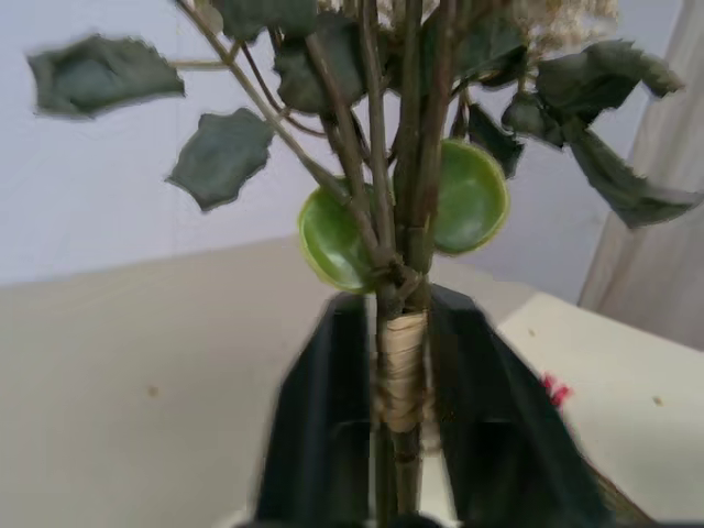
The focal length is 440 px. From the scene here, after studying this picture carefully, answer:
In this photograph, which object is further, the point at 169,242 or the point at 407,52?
the point at 169,242

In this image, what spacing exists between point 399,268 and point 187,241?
1.832 ft

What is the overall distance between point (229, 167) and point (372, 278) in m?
0.04

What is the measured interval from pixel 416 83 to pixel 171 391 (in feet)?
1.10

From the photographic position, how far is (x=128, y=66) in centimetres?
8.8

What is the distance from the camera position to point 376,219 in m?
0.09

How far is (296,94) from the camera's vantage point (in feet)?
0.28

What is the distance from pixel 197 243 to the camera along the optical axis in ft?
2.00

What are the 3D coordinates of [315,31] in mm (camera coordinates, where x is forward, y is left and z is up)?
(82, 7, 45)

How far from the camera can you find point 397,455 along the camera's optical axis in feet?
0.31

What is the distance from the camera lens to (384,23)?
8.7 centimetres

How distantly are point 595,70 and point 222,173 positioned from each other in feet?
0.26

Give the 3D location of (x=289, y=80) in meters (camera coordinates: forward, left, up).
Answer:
(0.085, 0.012, 0.036)

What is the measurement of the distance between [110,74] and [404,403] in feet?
0.30

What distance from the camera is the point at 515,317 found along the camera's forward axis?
0.59 meters

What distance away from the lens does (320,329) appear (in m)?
0.09

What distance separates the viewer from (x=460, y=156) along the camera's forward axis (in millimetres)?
97

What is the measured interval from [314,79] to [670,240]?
1.25m

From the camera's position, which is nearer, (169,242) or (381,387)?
(381,387)

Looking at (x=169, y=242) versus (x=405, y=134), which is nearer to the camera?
(x=405, y=134)

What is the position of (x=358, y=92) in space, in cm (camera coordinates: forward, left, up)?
(8.6, -0.1, 3.4)
